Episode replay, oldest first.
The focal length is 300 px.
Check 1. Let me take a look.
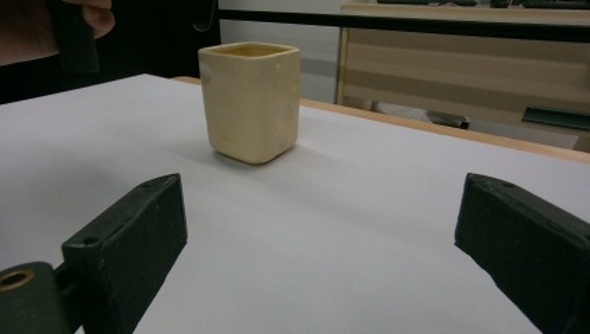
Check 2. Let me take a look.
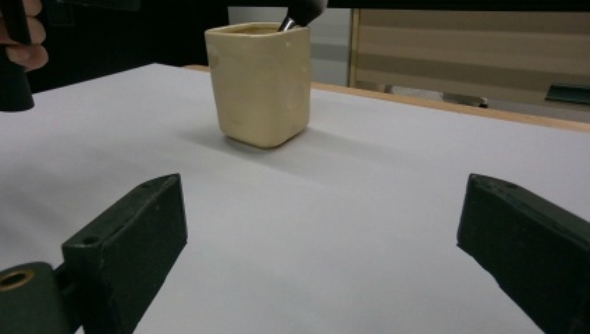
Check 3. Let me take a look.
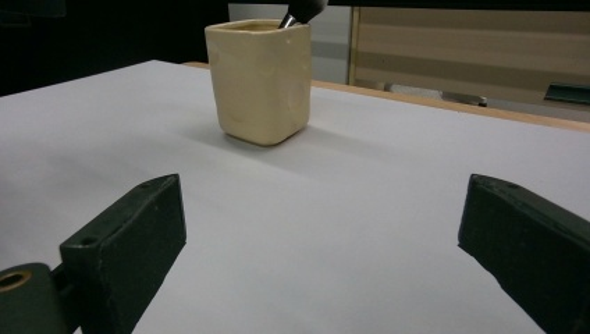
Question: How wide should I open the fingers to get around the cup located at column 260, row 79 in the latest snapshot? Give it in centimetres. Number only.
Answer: 9.7

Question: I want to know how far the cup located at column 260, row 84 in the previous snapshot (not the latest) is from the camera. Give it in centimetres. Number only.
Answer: 26.6

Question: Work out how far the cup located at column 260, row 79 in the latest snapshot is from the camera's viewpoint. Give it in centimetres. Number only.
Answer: 26.5

